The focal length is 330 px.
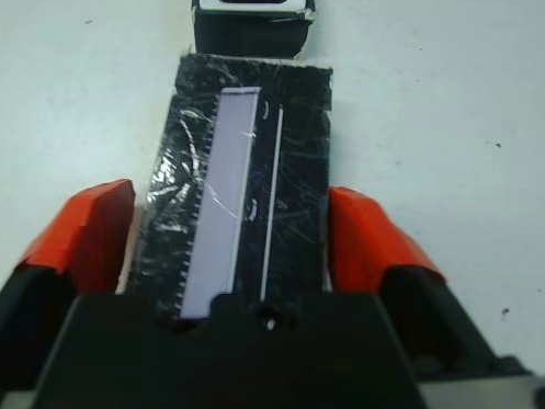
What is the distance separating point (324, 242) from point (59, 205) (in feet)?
0.31

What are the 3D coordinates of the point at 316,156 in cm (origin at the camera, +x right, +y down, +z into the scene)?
(1.4, -1.6, 11.2)

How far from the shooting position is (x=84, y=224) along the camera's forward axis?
0.08 metres

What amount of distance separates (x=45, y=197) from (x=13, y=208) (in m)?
0.01

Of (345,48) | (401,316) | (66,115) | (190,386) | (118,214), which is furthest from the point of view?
(345,48)

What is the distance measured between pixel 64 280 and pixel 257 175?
62 mm

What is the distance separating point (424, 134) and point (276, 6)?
0.257 ft

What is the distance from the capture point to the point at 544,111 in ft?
0.53

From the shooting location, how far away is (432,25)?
171mm

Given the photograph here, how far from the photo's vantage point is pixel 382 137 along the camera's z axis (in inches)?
5.64

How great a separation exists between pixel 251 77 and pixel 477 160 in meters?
0.10

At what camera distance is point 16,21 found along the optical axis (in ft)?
0.46

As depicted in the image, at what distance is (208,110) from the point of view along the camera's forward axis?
0.11 metres

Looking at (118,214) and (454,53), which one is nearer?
(118,214)

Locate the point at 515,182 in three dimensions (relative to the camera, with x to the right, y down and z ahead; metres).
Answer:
(0.095, -0.008, 0.144)

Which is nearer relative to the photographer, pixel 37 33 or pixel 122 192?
pixel 122 192

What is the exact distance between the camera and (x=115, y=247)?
0.315ft

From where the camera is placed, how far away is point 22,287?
61 millimetres

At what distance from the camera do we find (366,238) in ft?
0.29

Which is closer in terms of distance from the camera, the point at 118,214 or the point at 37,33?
the point at 118,214

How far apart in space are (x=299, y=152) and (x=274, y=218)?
0.082ft

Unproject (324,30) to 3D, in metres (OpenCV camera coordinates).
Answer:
(0.023, -0.080, 0.161)

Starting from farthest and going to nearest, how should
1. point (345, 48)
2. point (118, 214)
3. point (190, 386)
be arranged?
1. point (345, 48)
2. point (118, 214)
3. point (190, 386)
